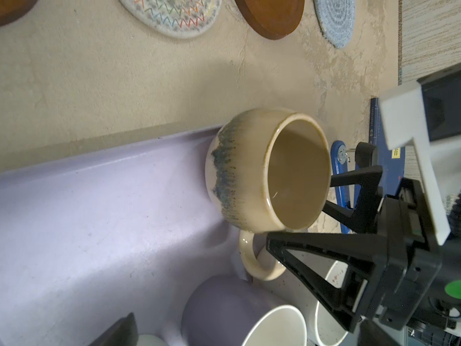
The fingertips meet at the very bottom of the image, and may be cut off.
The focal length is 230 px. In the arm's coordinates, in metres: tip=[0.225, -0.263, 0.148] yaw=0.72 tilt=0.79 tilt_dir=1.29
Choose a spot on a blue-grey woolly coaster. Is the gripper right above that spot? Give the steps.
Blue-grey woolly coaster: at (333, 26)
Where the gripper would land: (147, 256)
Error right in the image ≈ 0.250 m
Error up in the image ≈ 0.257 m
Image right, in the arm's axes = (cos(yaw), sin(yaw)) = (cos(0.72), sin(0.72)) = (0.752, 0.659)
Image up, in the arm's axes = (-sin(yaw), cos(yaw)) = (-0.659, 0.752)
Move = error right × image right + error up × image up = 0.250 × (0.752, 0.659) + 0.257 × (-0.659, 0.752) = (0.019, 0.358) m
Goal = tip + move = (0.225, -0.263) + (0.019, 0.358) = (0.244, 0.095) m
Distance to move = √(0.019² + 0.358²) = 0.359 m
Lined up (within 0.02 m)? 0.359 ≥ 0.02, so no
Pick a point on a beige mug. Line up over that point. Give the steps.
Beige mug: at (244, 163)
Where the gripper would land: (147, 256)
Error right in the image ≈ 0.041 m
Error up in the image ≈ 0.069 m
Image right, in the arm's axes = (cos(yaw), sin(yaw)) = (cos(0.72), sin(0.72)) = (0.752, 0.659)
Image up, in the arm's axes = (-sin(yaw), cos(yaw)) = (-0.659, 0.752)
Move = error right × image right + error up × image up = 0.041 × (0.752, 0.659) + 0.069 × (-0.659, 0.752) = (-0.015, 0.079) m
Goal = tip + move = (0.225, -0.263) + (-0.015, 0.079) = (0.210, -0.184) m
Distance to move = √((-0.015)² + 0.079²) = 0.080 m
Already lined up (within 0.02 m)? 0.080 ≥ 0.02, so no
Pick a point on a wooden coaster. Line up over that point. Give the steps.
Wooden coaster: at (271, 16)
Where the gripper would land: (147, 256)
Error right in the image ≈ 0.125 m
Error up in the image ≈ 0.218 m
Image right, in the arm's axes = (cos(yaw), sin(yaw)) = (cos(0.72), sin(0.72)) = (0.752, 0.659)
Image up, in the arm's axes = (-sin(yaw), cos(yaw)) = (-0.659, 0.752)
Move = error right × image right + error up × image up = 0.125 × (0.752, 0.659) + 0.218 × (-0.659, 0.752) = (-0.050, 0.246) m
Goal = tip + move = (0.225, -0.263) + (-0.050, 0.246) = (0.175, -0.017) m
Distance to move = √((-0.050)² + 0.246²) = 0.251 m
Already lined up (within 0.02 m)? 0.251 ≥ 0.02, so no
